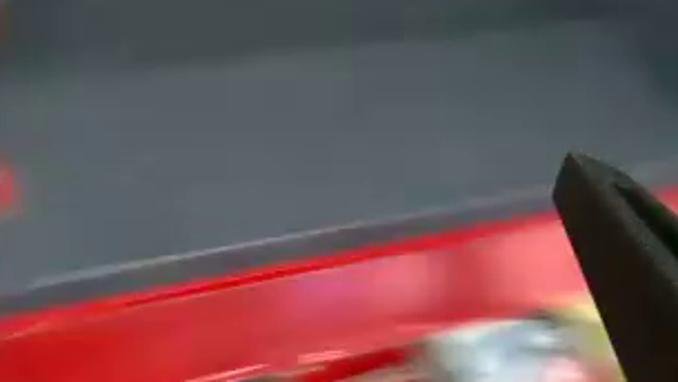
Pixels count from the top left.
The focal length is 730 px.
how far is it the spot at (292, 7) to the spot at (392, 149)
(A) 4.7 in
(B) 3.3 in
(A) 4.7 in
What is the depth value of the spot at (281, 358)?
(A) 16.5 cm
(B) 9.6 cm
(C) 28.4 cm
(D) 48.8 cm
(C) 28.4 cm
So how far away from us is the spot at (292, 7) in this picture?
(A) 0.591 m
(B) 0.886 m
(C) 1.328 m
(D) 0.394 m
(D) 0.394 m
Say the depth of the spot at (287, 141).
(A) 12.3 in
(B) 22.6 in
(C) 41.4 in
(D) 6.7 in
(A) 12.3 in
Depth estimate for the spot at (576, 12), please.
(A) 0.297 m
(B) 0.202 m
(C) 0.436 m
(C) 0.436 m
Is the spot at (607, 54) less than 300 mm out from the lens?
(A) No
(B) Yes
(A) No
